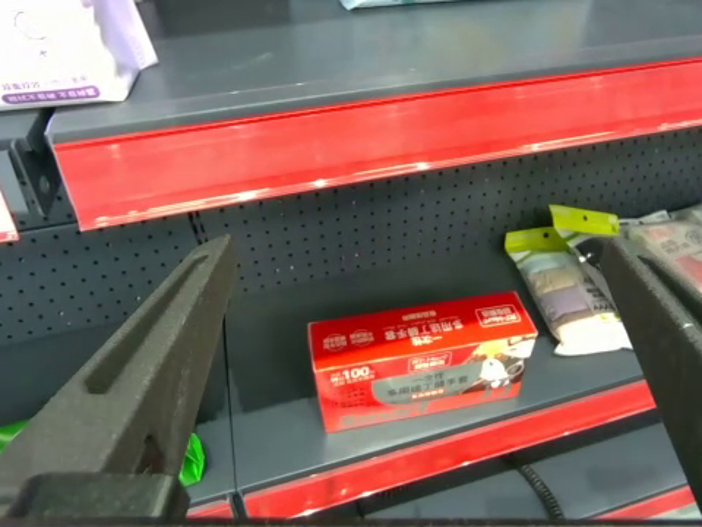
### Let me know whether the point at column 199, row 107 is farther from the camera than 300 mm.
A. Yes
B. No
B

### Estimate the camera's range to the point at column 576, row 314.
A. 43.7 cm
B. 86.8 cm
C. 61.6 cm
C

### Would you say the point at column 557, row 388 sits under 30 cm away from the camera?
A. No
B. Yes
A

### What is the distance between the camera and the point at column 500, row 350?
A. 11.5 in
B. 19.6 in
B

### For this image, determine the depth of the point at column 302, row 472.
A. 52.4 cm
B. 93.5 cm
A

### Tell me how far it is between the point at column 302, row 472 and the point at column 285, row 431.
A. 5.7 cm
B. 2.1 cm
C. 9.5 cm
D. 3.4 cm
A

